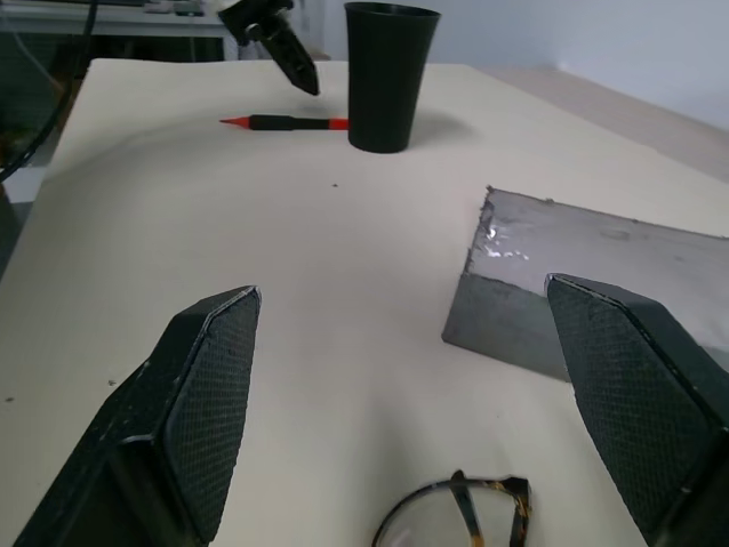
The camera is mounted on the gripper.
Q1. farther from camera: the spot at (183, 423) than the spot at (343, 208)?
A1. nope

Q2. Which has the larger distance to the camera, the spot at (491, 334) or the spot at (216, 311)?
A2. It's the spot at (491, 334).

Q3. Camera-to-spot at (21, 420) range?
A3. 172 mm or so.

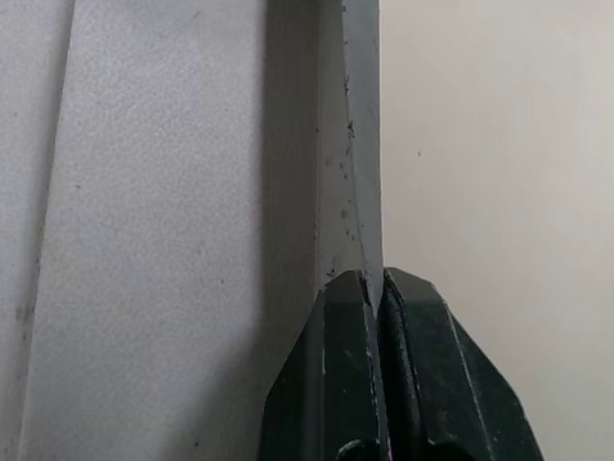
Q4. farther from camera: the spot at (75, 338) than the spot at (363, 365)?
A4. yep

Q5. Which has the larger distance to the camera, the spot at (352, 189) or the spot at (332, 322)?
A5. It's the spot at (352, 189).

Q6. Camera-to-spot at (0, 129) range?
A6. 102 mm or so.

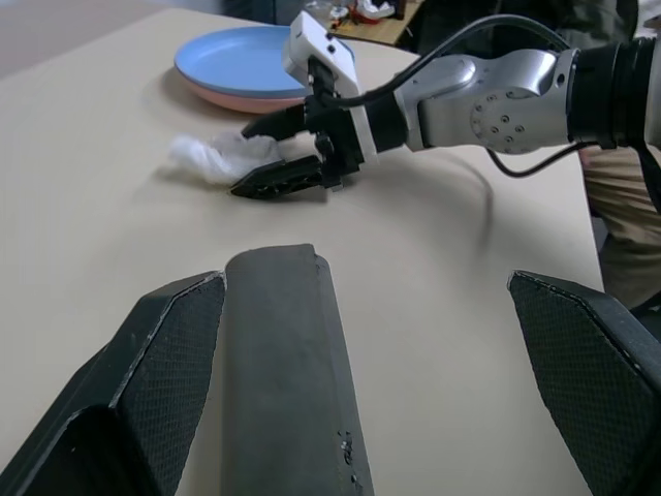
Q7. farther from camera: the spot at (497, 60) than the spot at (286, 153)?
A7. nope

Q8. Which has the larger distance to the camera, the spot at (471, 97) or the spot at (288, 357)?
A8. It's the spot at (471, 97).

Q9. Camera-to-spot at (439, 302) range?
A9. 265 mm or so.

